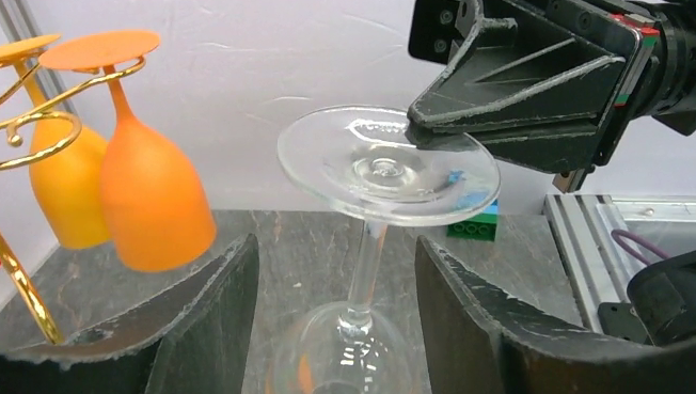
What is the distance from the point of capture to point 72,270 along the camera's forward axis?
2.071 ft

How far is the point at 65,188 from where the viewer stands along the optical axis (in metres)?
0.377

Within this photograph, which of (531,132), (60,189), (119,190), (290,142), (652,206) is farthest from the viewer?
(652,206)

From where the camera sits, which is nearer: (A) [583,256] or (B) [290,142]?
(B) [290,142]

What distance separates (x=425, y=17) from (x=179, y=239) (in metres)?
0.241

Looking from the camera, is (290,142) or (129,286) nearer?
(290,142)

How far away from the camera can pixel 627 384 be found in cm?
4.5

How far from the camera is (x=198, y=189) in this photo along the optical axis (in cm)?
35.9

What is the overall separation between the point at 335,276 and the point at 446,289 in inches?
19.41

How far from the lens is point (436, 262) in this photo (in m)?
0.118

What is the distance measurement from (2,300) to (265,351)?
0.373 m

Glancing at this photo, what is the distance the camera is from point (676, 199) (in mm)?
650

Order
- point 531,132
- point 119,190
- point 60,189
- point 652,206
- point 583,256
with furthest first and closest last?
point 652,206, point 583,256, point 60,189, point 119,190, point 531,132

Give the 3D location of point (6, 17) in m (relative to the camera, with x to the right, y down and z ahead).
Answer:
(-0.451, -0.237, 0.598)

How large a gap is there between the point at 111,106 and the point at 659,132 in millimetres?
774

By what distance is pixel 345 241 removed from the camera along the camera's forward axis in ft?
2.098

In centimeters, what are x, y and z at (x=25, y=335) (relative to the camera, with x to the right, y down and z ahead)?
(-38.5, 16.5, 54.4)

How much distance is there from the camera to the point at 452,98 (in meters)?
0.169

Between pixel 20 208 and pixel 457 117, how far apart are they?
27.14 inches

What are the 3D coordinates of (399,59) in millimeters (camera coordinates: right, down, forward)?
(66, -177, 588)

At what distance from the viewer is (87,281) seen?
61.1 centimetres

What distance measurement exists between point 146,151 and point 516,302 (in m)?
0.305

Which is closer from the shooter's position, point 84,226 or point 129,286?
point 84,226
